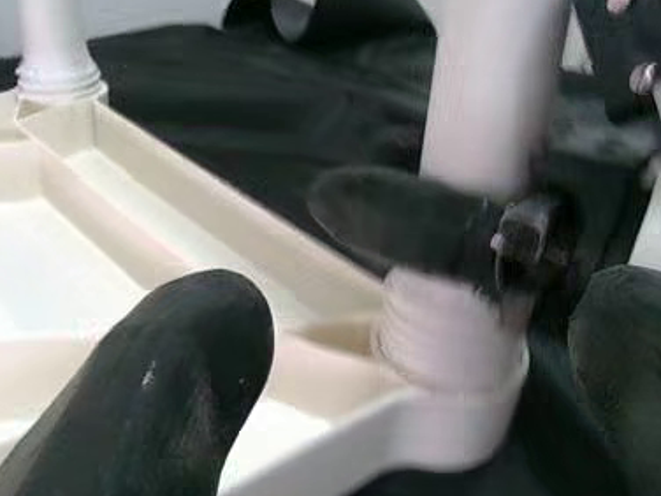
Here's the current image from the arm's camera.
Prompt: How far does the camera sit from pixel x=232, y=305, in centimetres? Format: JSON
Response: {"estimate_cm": 9}

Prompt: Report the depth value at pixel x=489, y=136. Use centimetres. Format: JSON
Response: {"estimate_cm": 21}

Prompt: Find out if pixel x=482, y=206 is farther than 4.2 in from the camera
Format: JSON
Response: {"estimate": true}

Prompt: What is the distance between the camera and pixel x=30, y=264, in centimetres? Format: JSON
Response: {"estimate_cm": 34}

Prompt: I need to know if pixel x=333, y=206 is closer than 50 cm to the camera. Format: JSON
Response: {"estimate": true}

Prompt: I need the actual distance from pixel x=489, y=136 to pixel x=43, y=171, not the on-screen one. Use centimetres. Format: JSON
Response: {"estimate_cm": 26}

